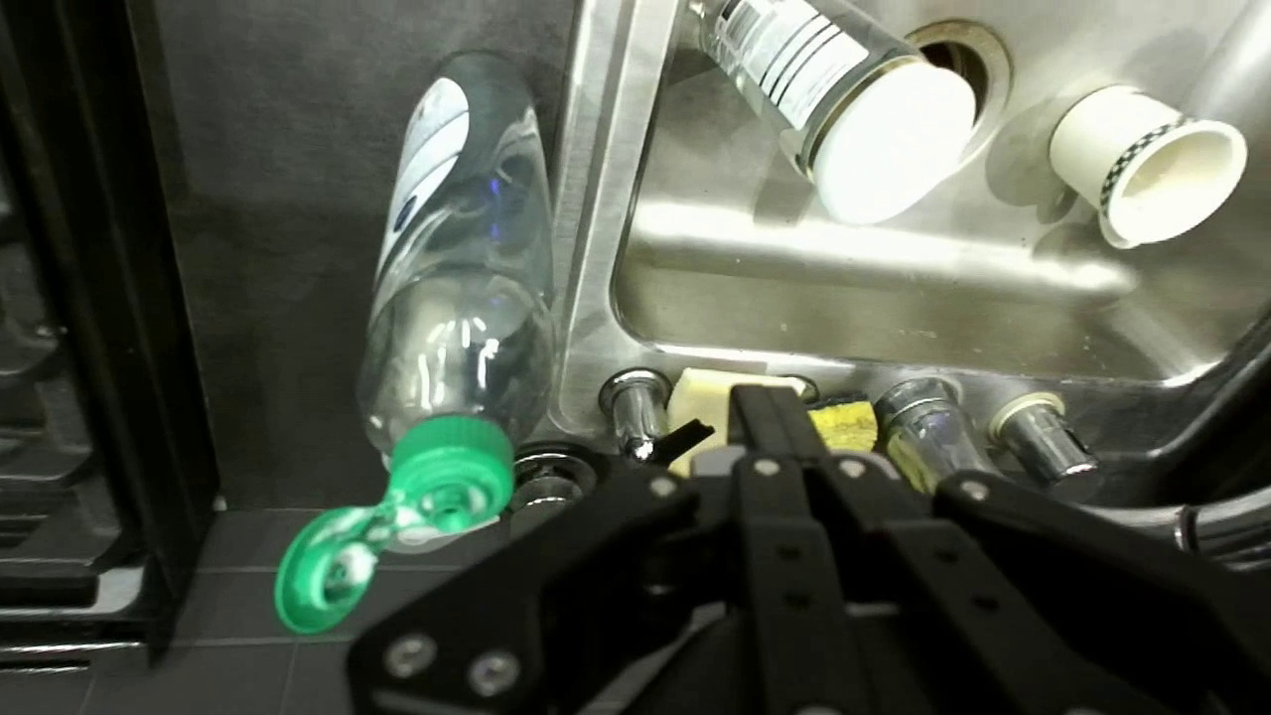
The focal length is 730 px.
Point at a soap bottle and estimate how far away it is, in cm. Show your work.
Location: (461, 334)
Opposite edges: (367, 335), (549, 387)
Size in the image = sqrt((549 - 367)^2 + (387 - 335)^2) = 189 px
Actual size ≈ 5.4 cm
Depth = focal length * actual size / size in the image = 730 * 5.4 / 189 = 20.9 cm
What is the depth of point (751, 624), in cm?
8.3
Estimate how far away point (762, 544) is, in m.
0.097
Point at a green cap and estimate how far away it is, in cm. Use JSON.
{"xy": [448, 493], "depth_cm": 17.5}
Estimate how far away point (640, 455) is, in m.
0.423
